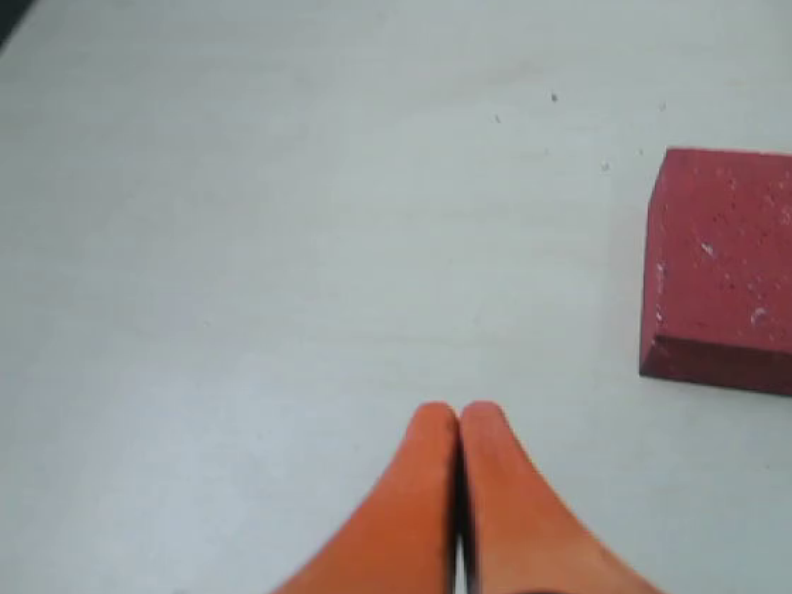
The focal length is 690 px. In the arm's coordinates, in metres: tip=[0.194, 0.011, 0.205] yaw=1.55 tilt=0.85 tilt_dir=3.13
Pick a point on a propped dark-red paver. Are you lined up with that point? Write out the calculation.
Propped dark-red paver: at (774, 262)
Spot straight below the gripper: (460, 576)
Offset right in the picture: about 0.150 m
Offset up in the picture: about 0.134 m
Picture right, in the arm's axes = (cos(yaw), sin(yaw)) = (cos(1.55), sin(1.55)) = (0.021, 1.000)
Picture up, in the arm's axes = (-sin(yaw), cos(yaw)) = (-1.000, 0.021)
Move = offset right * picture right + offset up * picture up = 0.150 * (0.021, 1.000) + 0.134 * (-1.000, 0.021) = (-0.131, 0.153) m
New position = tip + move = (0.194, 0.011) + (-0.131, 0.153) = (0.063, 0.164) m
Distance to move = sqrt((-0.131)^2 + 0.153^2) = 0.201 m
Lined up (within 0.02 m)? 0.201 >= 0.02, so no
